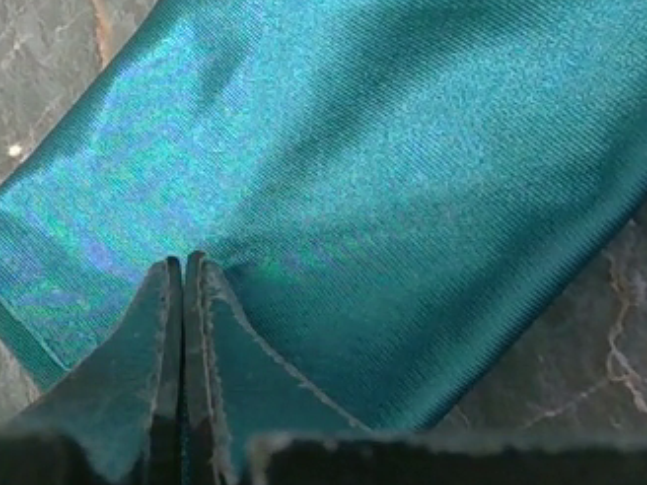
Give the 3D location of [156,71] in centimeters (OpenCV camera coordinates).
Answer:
(-3.0, -3.0, 14.8)

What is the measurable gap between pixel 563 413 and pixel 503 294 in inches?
0.77

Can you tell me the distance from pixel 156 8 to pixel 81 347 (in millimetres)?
63

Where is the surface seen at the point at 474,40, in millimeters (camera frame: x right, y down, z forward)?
(22, -30, 130)

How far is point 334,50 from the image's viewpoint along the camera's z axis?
13.6cm

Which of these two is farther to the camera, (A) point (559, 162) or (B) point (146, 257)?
(B) point (146, 257)

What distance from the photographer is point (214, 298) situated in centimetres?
12.2

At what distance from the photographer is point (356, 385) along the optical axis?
0.138m

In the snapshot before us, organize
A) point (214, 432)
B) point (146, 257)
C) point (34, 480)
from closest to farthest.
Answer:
point (34, 480)
point (214, 432)
point (146, 257)

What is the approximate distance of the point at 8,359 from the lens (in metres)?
0.184

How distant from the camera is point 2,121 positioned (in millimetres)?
195

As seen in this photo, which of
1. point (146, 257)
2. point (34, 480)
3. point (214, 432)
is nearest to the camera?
point (34, 480)

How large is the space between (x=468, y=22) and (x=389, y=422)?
2.45 inches

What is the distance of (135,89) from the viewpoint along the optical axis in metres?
0.150

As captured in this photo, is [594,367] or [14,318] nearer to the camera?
[594,367]

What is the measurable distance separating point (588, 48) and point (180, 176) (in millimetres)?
68

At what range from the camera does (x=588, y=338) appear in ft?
0.440

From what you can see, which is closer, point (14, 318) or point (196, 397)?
point (196, 397)

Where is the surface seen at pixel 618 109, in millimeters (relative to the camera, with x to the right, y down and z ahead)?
(40, -19, 124)

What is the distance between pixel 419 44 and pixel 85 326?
7.5cm

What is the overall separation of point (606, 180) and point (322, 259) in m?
0.043

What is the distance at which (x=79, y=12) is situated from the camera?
0.190 meters

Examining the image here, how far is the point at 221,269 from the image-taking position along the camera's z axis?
0.456 ft
